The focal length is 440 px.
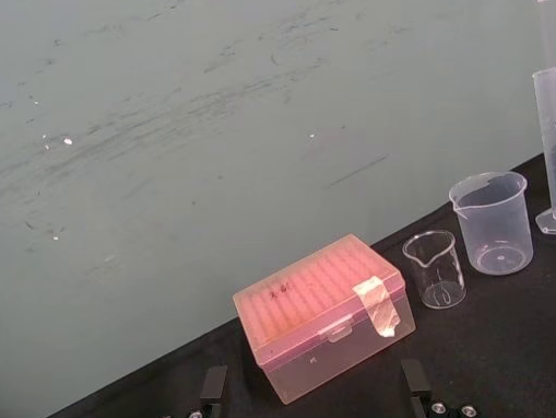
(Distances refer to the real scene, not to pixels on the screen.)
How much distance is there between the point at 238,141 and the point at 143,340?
0.35m

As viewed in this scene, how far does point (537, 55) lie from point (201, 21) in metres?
0.56

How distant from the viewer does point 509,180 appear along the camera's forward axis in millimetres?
330

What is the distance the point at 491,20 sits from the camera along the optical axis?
680 mm

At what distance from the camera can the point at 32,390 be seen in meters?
0.69

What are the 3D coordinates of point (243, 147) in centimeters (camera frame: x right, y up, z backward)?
(-5.1, 9.1, -64.4)

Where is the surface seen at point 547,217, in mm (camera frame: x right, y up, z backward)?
(225, -7, -348)

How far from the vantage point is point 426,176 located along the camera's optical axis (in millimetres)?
734

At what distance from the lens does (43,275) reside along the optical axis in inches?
25.00

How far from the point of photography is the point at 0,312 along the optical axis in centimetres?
64.0

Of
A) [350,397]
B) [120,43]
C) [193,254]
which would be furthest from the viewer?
[193,254]

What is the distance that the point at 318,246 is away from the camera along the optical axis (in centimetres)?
69.2

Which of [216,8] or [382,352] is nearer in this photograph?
[382,352]

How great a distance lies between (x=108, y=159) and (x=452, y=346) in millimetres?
500

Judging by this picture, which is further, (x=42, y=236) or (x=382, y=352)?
(x=42, y=236)

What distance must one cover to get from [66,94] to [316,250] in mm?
412

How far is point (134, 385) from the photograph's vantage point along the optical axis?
1.493 feet

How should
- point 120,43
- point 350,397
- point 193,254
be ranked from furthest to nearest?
1. point 193,254
2. point 120,43
3. point 350,397

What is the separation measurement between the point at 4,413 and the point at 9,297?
205 millimetres

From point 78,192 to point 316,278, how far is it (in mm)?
402

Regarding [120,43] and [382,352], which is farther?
[120,43]

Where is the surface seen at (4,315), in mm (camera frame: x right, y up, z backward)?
(-396, -155, -642)

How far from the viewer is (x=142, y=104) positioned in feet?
1.96
